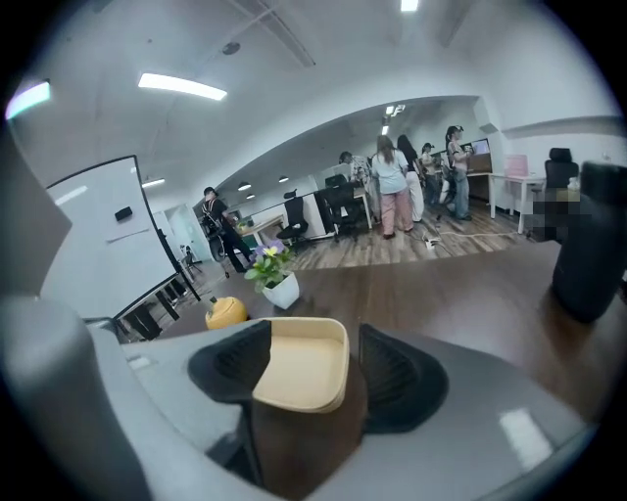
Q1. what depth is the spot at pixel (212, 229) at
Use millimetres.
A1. 2131

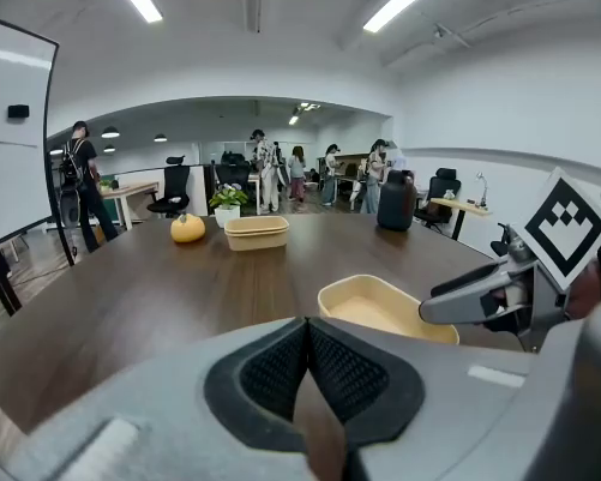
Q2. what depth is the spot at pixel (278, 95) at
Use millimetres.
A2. 2474

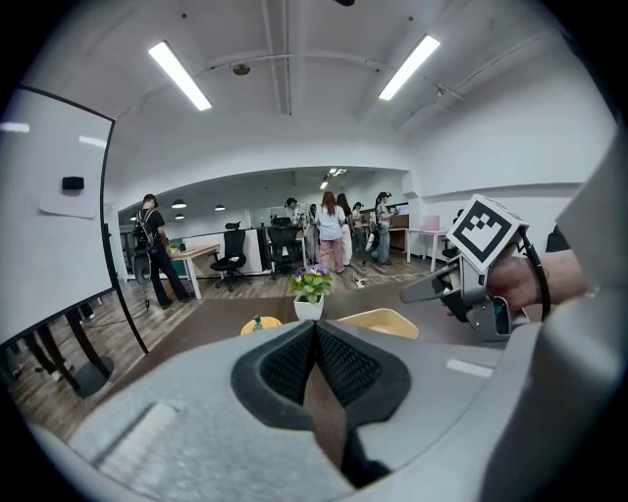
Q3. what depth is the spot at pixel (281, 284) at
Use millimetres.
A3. 2502

